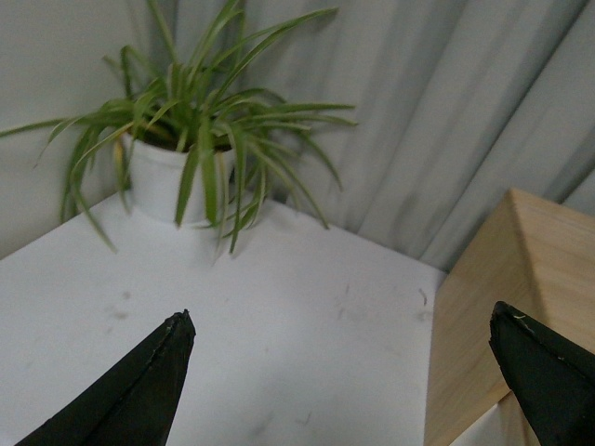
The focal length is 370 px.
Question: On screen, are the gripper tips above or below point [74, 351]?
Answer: above

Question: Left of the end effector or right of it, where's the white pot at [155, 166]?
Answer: left

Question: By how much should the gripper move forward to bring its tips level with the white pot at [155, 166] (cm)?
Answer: 38.7cm

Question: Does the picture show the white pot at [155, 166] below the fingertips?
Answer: no

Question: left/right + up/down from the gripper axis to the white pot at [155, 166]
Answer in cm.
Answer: left: 19.6cm; down: 10.5cm

